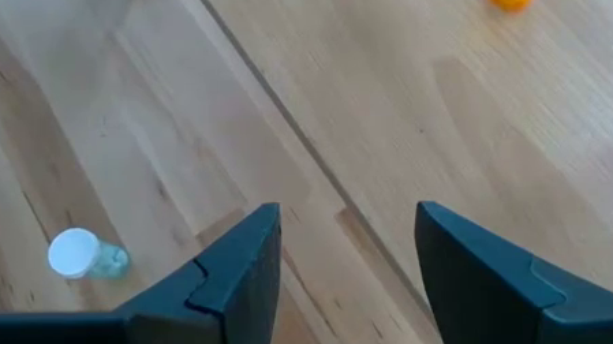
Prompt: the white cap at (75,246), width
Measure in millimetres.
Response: ~27 mm

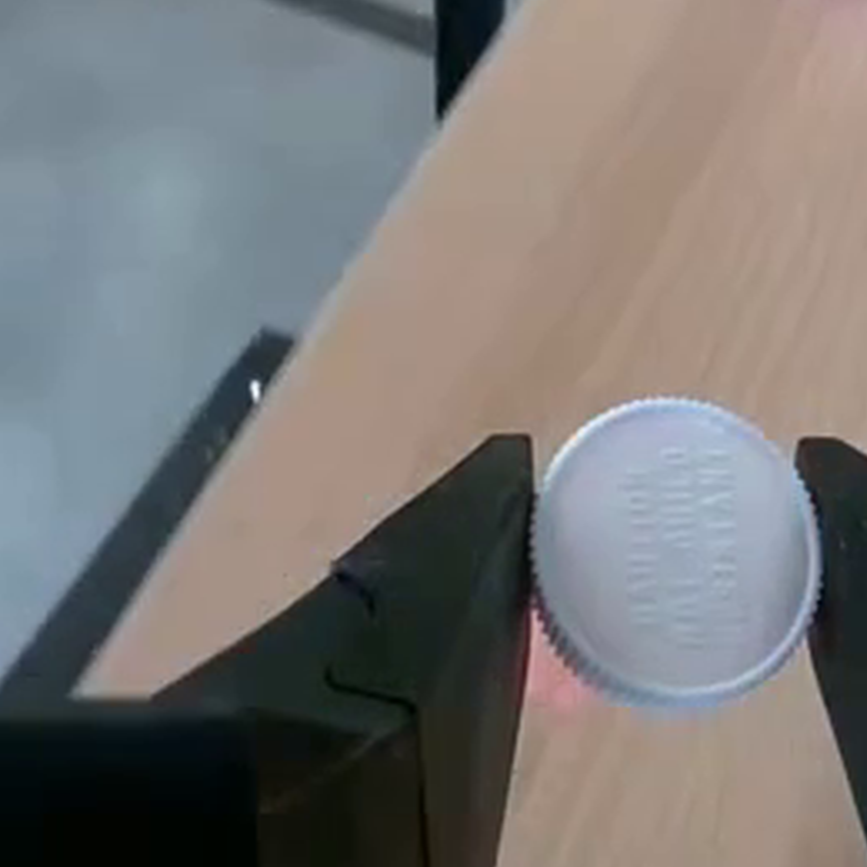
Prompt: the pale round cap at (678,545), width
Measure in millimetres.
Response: ~24 mm

